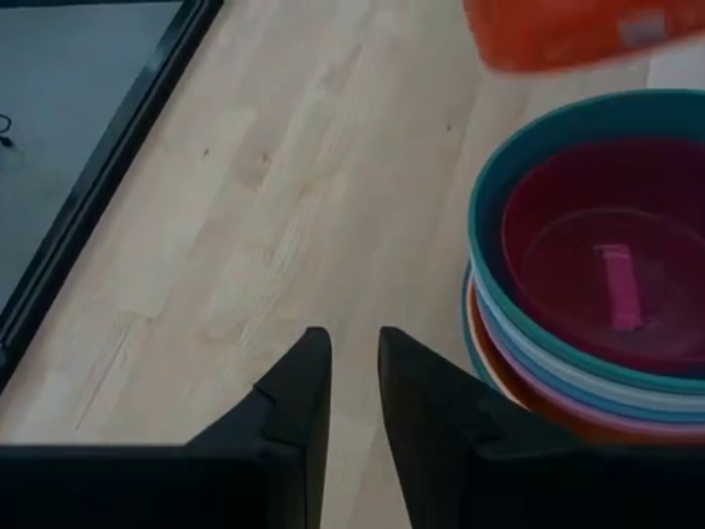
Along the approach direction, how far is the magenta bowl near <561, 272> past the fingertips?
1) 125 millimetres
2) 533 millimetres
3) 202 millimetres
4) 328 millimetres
1

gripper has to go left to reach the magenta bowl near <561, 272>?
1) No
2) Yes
1

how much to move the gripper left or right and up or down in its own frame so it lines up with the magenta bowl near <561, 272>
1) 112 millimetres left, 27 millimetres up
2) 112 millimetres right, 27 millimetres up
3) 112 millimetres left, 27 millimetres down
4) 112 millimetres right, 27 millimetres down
4

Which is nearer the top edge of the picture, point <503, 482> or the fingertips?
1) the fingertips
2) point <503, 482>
1

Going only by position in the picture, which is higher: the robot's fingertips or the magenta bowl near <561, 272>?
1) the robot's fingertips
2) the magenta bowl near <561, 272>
2

